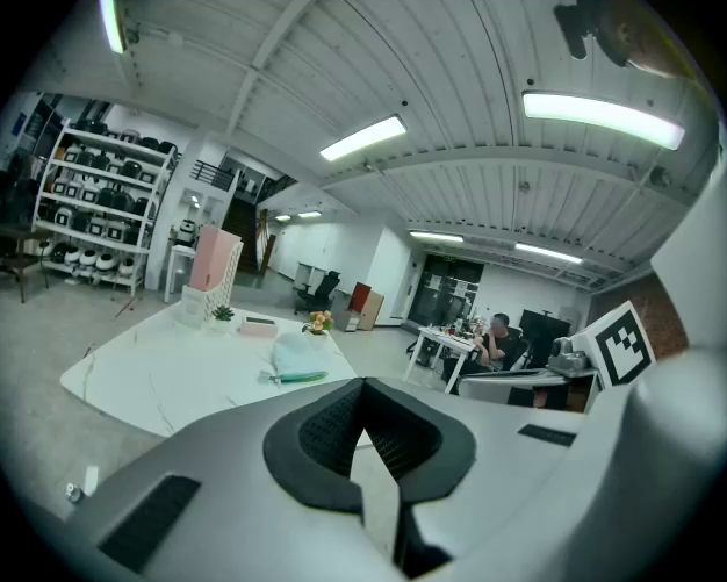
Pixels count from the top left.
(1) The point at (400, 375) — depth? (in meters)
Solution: 2.165 m
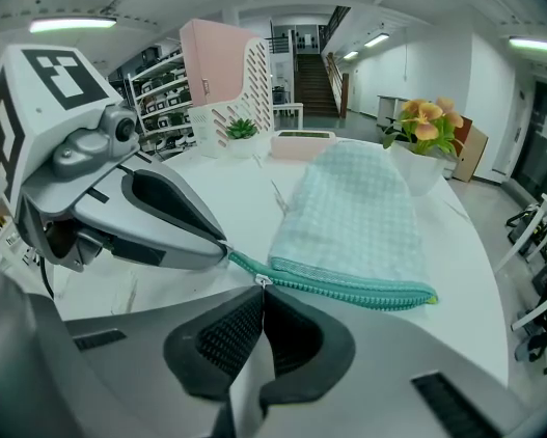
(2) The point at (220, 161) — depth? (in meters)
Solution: 0.333 m
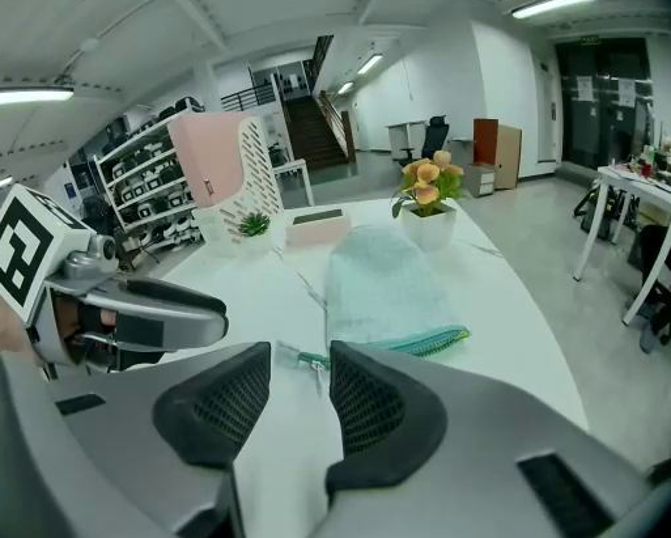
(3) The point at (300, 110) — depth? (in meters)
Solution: 3.947 m
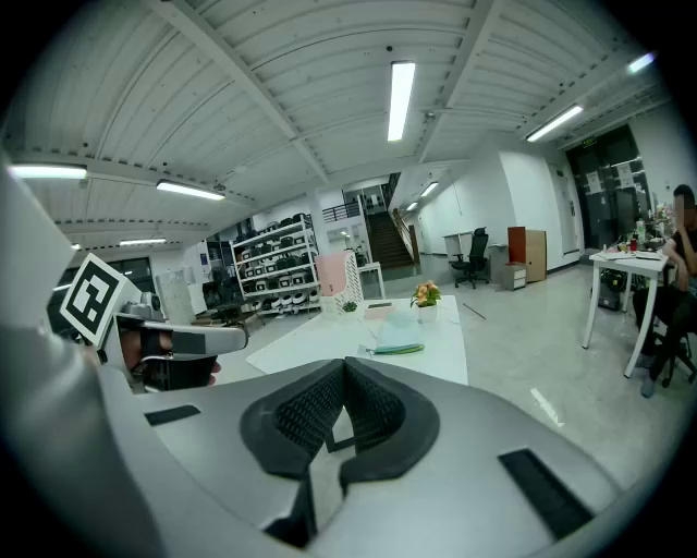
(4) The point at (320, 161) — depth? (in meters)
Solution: 2.693 m
